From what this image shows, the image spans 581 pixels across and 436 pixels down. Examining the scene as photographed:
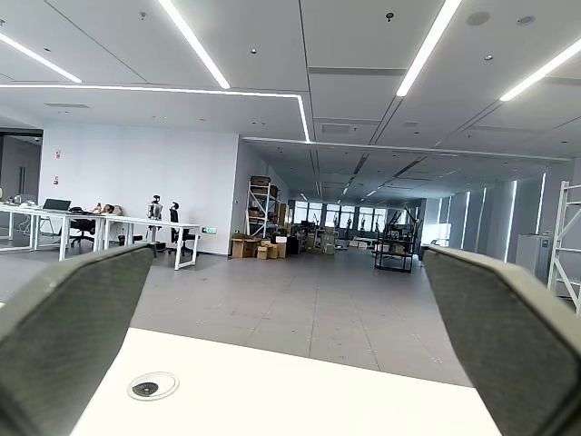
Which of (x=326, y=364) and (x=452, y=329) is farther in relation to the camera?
(x=326, y=364)

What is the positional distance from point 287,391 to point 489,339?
343 mm

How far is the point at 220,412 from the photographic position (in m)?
0.309

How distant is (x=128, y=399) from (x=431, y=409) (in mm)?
366

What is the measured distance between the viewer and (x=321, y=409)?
1.080ft

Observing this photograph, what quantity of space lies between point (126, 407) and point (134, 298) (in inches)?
12.10

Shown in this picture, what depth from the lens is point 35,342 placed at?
46 millimetres

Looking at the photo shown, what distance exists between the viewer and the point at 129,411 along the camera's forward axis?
0.977ft

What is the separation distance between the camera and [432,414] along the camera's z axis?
1.110 feet

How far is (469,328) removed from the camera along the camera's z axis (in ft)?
0.233

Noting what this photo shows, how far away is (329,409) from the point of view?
0.331 metres

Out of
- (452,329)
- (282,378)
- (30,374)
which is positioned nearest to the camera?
(30,374)

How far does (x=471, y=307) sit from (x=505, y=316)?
1.0 centimetres

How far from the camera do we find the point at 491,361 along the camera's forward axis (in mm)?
64

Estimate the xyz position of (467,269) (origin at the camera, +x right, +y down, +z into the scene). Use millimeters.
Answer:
(45, 9, 70)

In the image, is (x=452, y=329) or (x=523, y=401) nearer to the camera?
(x=523, y=401)

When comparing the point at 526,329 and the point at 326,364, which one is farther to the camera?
the point at 326,364

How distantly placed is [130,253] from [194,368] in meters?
0.364

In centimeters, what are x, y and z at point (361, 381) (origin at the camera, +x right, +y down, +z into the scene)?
(10.3, 20.9, 39.1)

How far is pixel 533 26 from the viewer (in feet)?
6.202

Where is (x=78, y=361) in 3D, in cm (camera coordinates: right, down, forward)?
(-4.4, 2.6, 5.7)

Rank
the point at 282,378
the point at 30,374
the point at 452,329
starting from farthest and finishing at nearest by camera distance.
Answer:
the point at 282,378 → the point at 452,329 → the point at 30,374
